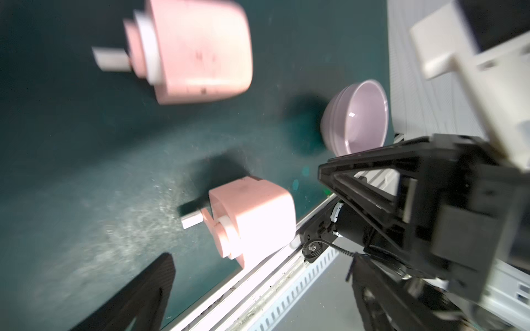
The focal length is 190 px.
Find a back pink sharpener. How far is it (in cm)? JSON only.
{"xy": [251, 225], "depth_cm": 15.5}
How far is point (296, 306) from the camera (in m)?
0.321
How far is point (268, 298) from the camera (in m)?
0.280
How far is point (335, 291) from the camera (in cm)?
38.8
